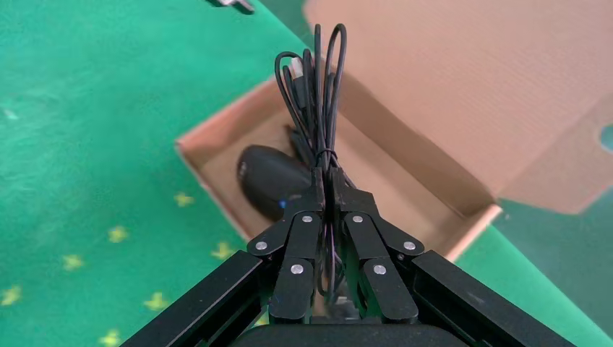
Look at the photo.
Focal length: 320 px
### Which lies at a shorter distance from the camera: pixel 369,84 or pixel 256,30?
pixel 369,84

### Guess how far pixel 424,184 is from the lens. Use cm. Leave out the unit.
33.7

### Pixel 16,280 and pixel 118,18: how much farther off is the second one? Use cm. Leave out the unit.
17.5

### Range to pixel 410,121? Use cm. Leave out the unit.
30.5

